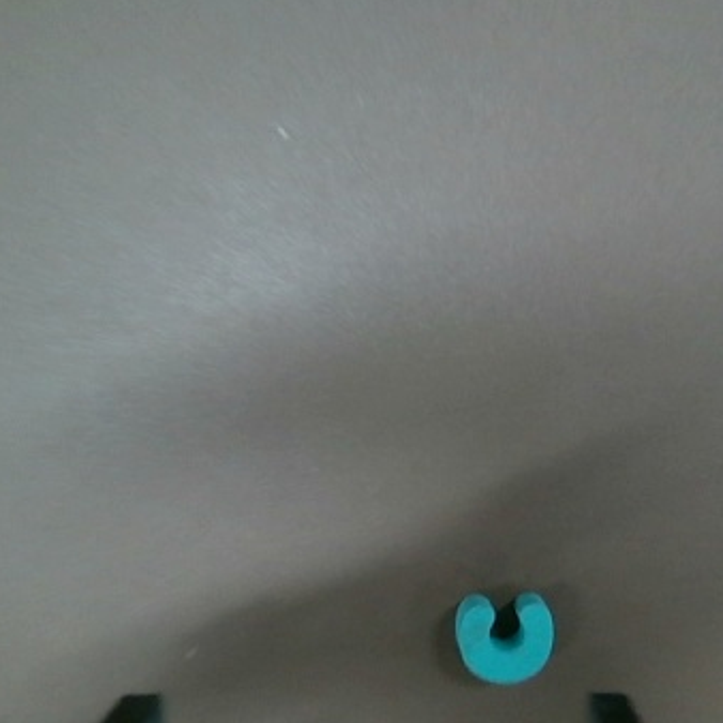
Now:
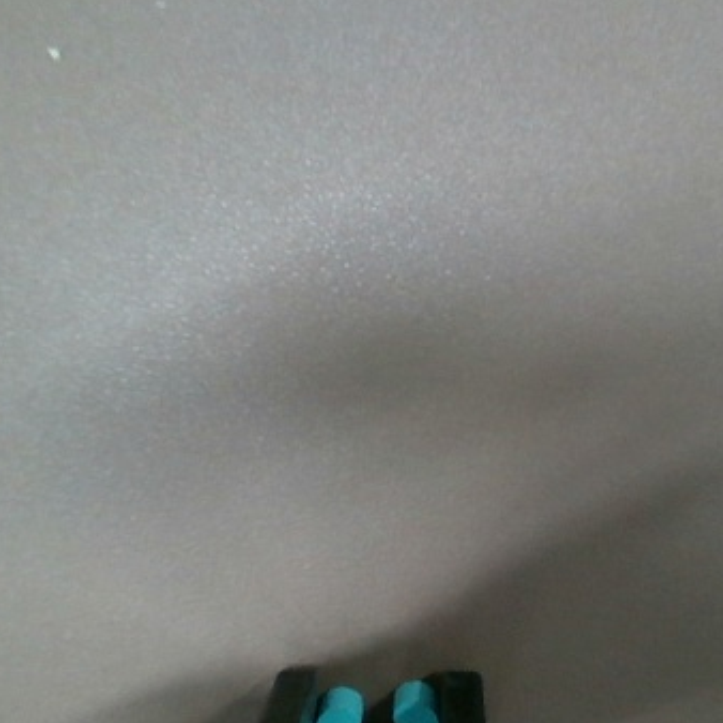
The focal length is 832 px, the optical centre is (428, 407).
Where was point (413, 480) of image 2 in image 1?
[518, 445]
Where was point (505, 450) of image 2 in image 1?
[583, 426]
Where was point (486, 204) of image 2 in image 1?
[580, 253]
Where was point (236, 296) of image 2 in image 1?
[401, 309]
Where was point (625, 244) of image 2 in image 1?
[673, 286]
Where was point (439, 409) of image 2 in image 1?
[539, 396]
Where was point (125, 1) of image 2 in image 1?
[336, 96]
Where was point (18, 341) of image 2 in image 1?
[241, 333]
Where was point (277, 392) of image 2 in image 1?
[425, 379]
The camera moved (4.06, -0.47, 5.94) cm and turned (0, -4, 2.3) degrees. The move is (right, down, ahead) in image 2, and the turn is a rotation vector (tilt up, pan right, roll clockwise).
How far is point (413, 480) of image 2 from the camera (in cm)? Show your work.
Match in image 1: (518, 445)
Lens distortion: small
Corrected for the turn = (518, 445) rotated by (0, 4, -2.3) degrees = (579, 441)
Shift in x = 579 - 413 = 166 px
Pixels from centre = 579 - 428 = 151 px
Depth = (focal length × move right - pixels from centre × move ahead) / shift = (832 × 4.06 - 151 × 5.94) / 166 = (3377.92 - 896.94) / 166 = 2480.98 / 166 = 14.9 cm
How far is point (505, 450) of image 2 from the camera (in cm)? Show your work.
Match in image 1: (583, 426)
Lens distortion: small
Corrected for the turn = (583, 426) rotated by (0, 4, -2.3) degrees = (645, 419)
Shift in x = 645 - 505 = 140 px
Pixels from centre = 645 - 428 = 217 px
Depth = (focal length × move right - pixels from centre × move ahead) / shift = (832 × 4.06 - 217 × 5.94) / 140 = (3377.92 - 1288.98) / 140 = 2088.94 / 140 = 14.9 cm
